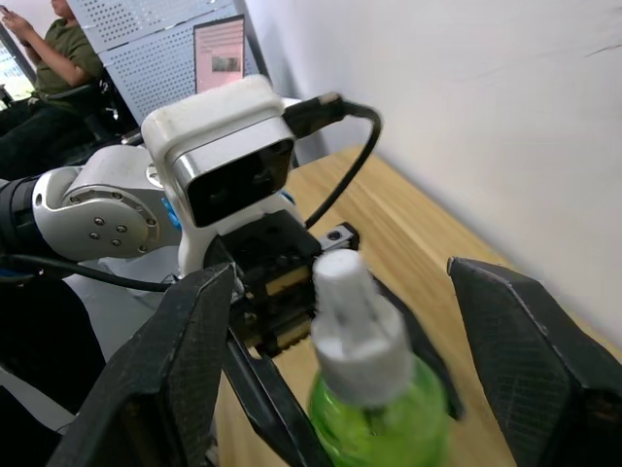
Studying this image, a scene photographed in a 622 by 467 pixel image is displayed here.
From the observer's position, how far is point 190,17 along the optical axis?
106.4 centimetres

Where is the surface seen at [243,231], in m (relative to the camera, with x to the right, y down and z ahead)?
(-0.030, -0.001, 0.167)

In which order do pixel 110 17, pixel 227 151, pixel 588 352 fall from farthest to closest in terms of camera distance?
pixel 110 17 → pixel 227 151 → pixel 588 352

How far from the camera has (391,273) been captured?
43.6cm

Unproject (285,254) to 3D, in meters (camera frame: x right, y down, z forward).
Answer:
(-0.010, 0.008, 0.148)

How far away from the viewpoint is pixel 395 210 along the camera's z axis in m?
0.528

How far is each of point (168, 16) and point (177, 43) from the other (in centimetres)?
7.1

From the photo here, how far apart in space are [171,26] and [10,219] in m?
1.046

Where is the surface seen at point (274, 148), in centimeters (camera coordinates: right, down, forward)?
(-1.2, -2.8, 12.6)

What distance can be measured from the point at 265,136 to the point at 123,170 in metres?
0.138

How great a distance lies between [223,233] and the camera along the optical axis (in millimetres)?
166

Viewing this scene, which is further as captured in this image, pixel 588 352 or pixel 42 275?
pixel 42 275

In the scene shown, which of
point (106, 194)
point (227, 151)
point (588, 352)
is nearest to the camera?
point (588, 352)

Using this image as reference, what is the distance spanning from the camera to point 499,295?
7.8 centimetres

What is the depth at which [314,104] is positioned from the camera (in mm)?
141

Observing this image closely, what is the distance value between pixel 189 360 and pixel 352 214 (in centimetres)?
49.2

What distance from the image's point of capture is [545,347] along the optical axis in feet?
0.210

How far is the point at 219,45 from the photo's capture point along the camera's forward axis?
949mm

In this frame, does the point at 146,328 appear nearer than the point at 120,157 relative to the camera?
Yes

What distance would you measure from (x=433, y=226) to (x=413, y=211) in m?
0.044

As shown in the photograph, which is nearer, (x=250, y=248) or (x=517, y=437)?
(x=517, y=437)

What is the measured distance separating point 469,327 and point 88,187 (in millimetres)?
210

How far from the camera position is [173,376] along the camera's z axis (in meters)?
0.061
